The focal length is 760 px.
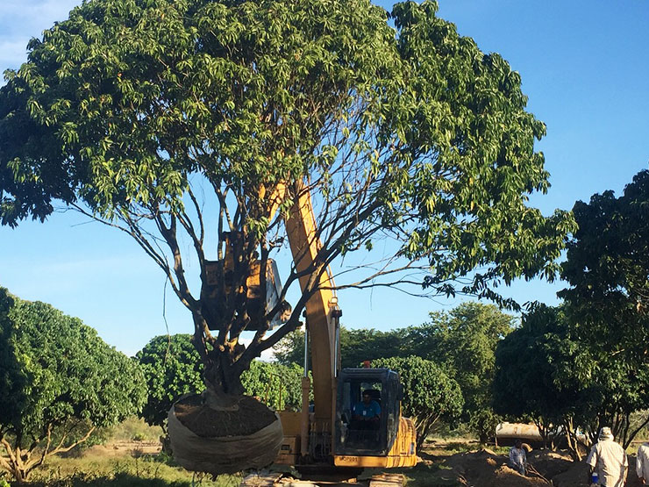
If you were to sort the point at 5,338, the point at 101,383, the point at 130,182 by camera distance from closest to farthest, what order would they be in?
the point at 130,182
the point at 5,338
the point at 101,383

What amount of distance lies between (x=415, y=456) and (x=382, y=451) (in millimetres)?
2539

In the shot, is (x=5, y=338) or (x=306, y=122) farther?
(x=5, y=338)

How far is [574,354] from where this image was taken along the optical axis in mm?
31633

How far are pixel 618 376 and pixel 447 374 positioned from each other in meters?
24.5

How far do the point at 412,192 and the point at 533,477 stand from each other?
11934mm

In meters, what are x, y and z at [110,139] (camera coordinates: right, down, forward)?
(-3.75, -1.83, 13.38)

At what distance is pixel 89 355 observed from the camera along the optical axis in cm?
2667

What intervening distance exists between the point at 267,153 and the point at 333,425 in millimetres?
6833

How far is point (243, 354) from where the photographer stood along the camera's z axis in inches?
538

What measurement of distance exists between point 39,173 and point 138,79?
2.44 meters

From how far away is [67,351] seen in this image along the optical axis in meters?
25.5

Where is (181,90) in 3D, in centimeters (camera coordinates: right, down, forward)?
(-247, -264, 1324)

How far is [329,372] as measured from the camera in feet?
57.8

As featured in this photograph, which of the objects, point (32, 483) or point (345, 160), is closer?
point (345, 160)

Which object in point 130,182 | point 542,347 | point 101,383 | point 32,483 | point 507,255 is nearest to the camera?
point 130,182

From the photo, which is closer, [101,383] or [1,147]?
[1,147]

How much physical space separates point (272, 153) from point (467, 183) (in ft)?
12.1

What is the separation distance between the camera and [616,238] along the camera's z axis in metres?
19.8

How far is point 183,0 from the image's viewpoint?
559 inches

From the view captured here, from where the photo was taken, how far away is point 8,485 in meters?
19.8

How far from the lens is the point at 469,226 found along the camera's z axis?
47.7 ft

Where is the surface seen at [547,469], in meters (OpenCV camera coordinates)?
(8.85, 8.97, 30.35)
